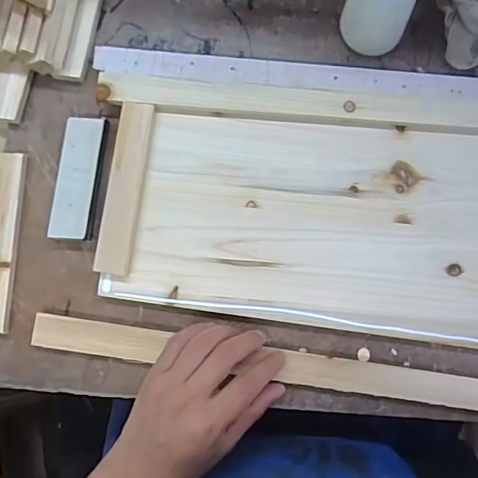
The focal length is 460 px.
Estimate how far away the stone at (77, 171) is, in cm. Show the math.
Edges: (88, 118), (67, 239)
True span ≈ 11.2 cm
Apparent span = sqrt((88 - 67)^2 + (239 - 118)^2) = 123 px
Depth = focal length * true span / apparent span = 460 * 11.2 / 123 = 41.9 cm
